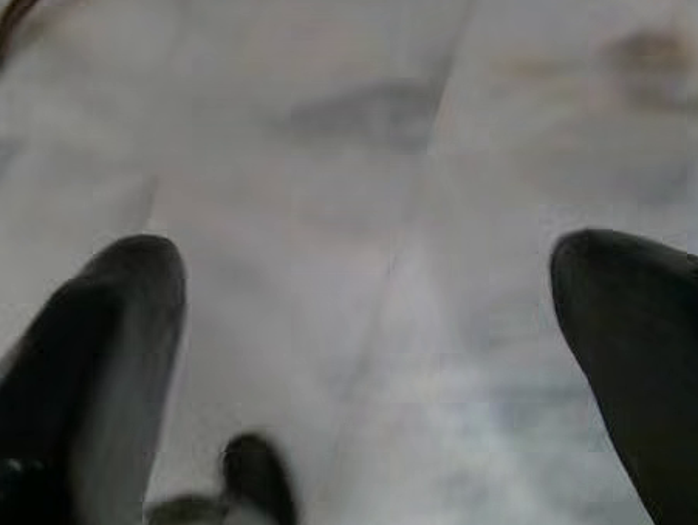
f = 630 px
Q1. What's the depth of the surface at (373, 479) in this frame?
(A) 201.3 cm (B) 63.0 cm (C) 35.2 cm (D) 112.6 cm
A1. B

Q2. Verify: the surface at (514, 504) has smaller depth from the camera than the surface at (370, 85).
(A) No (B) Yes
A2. B

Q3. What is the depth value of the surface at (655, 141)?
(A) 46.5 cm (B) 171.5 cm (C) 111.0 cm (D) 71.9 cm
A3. D

